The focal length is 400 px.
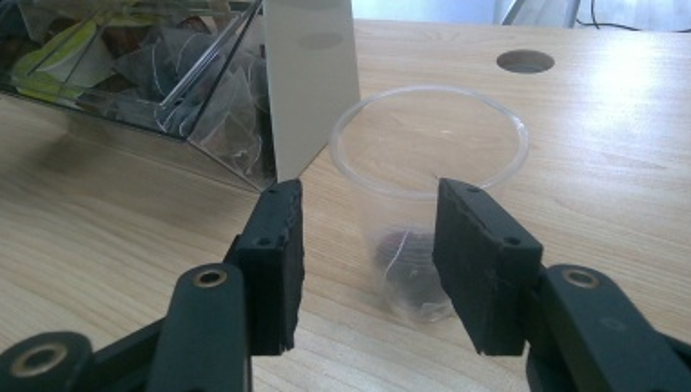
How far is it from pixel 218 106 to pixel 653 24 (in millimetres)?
2102

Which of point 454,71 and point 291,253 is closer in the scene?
point 291,253

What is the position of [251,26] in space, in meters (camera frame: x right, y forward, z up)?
(-0.050, 0.207, 0.091)

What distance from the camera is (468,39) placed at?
0.42m

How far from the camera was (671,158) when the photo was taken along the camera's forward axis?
252 mm

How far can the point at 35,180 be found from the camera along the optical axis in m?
0.32

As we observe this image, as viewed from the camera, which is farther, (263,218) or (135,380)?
(263,218)

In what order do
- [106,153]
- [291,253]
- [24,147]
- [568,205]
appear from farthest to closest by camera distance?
[24,147]
[106,153]
[568,205]
[291,253]

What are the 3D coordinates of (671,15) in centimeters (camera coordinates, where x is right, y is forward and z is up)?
(139.4, 169.3, 77.3)

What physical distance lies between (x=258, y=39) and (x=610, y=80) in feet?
0.94

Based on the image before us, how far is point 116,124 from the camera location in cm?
21.6

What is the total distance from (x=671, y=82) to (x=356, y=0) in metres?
1.68

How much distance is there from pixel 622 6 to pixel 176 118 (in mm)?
2254

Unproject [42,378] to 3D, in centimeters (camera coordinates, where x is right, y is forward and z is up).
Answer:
(-3.9, 5.0, -2.3)

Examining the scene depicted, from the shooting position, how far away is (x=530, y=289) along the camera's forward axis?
0.07 m

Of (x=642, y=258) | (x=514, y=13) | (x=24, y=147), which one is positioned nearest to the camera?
(x=642, y=258)

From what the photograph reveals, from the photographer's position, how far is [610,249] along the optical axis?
209 mm

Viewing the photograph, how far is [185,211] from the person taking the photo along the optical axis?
270mm

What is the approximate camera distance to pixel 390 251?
6.10 inches

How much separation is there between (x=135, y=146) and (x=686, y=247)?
0.38 meters

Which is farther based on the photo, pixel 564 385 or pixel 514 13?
pixel 514 13

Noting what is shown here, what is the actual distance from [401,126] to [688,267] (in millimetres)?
158

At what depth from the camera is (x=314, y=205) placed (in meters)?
0.26
